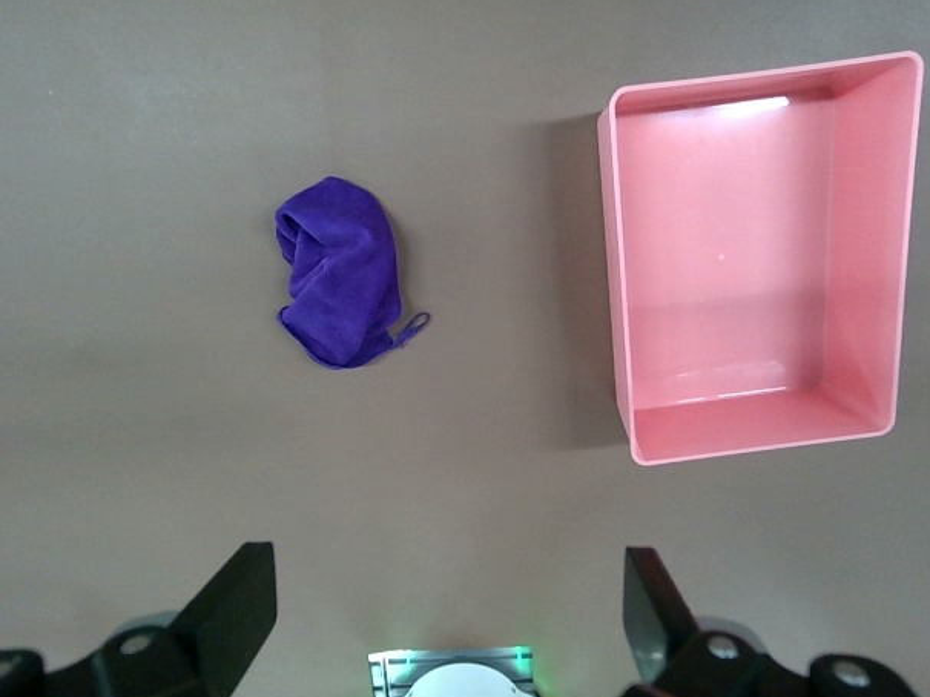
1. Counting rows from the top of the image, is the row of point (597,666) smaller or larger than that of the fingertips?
larger
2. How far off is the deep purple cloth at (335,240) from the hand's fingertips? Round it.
41 cm
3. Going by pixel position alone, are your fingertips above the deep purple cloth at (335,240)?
no
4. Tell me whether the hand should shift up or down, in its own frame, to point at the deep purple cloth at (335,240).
up
